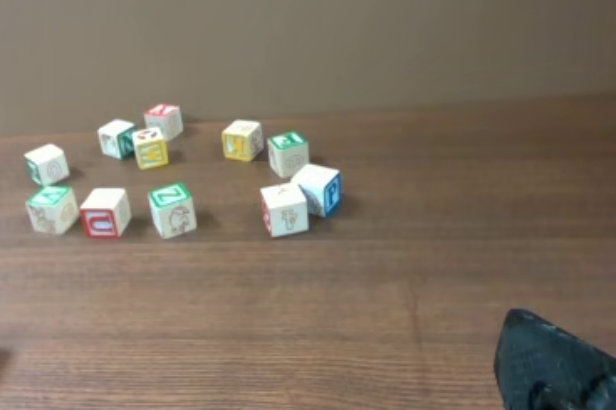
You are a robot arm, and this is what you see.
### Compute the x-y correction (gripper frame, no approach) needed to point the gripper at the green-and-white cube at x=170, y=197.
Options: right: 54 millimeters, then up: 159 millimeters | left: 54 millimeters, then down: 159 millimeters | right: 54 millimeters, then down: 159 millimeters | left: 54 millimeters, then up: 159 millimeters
left: 54 millimeters, then down: 159 millimeters

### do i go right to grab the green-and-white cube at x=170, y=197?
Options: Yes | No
No

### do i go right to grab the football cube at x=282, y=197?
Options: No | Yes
Yes

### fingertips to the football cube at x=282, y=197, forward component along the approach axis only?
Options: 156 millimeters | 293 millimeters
293 millimeters

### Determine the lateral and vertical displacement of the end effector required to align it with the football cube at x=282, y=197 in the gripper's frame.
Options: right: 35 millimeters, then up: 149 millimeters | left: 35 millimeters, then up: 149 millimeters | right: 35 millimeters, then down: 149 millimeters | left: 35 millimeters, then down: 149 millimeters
right: 35 millimeters, then down: 149 millimeters

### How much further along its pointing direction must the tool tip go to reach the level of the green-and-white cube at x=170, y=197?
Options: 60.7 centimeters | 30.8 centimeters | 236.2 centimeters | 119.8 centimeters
30.8 centimeters

